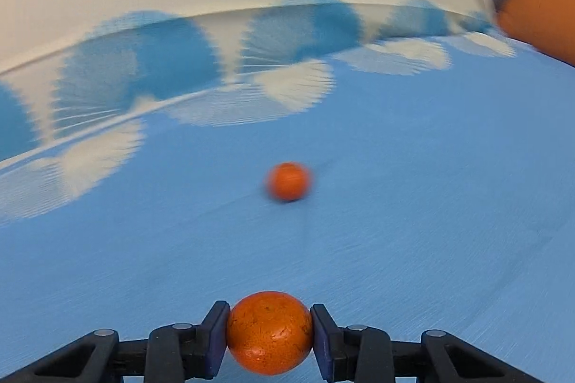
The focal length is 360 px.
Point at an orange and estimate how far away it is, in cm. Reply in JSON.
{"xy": [269, 328], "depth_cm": 12.0}
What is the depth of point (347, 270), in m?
0.261
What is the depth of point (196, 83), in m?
0.525
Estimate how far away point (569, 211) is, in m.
0.282
